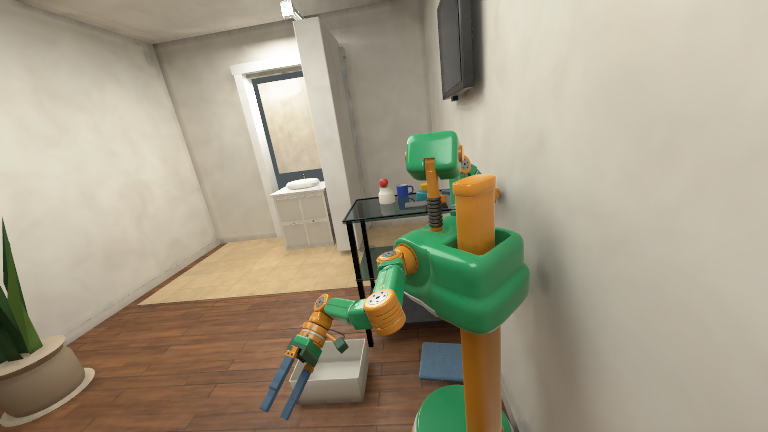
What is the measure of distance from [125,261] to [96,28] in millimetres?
2287

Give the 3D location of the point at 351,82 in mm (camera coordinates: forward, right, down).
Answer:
(3342, -386, -1587)

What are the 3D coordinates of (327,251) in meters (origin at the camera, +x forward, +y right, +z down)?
(3.311, -0.666, 0.418)

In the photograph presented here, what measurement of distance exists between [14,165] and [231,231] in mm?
2141

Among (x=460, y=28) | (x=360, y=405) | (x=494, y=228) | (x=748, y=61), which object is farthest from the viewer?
(x=360, y=405)

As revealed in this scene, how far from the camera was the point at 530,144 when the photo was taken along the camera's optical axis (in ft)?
2.621

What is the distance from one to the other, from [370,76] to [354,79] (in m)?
0.193

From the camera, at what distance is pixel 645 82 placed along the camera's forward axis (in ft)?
1.333

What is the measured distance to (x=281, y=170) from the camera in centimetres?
373.8

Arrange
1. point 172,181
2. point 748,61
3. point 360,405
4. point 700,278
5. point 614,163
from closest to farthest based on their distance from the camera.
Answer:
point 748,61 < point 700,278 < point 614,163 < point 360,405 < point 172,181

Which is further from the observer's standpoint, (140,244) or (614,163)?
(140,244)

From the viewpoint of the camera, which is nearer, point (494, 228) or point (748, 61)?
point (748, 61)

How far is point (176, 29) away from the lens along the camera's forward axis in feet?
9.994

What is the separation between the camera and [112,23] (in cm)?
272.3

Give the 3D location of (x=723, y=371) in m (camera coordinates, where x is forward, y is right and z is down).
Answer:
(0.342, 0.413, 0.189)

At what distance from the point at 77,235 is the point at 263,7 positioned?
2697 millimetres

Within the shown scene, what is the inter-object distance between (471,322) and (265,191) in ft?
11.770

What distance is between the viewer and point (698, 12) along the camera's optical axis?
0.327 m

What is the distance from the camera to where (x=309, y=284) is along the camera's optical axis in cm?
262.7

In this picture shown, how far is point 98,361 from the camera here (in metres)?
1.998

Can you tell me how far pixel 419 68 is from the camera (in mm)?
3251

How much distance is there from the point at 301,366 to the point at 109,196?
264.7cm
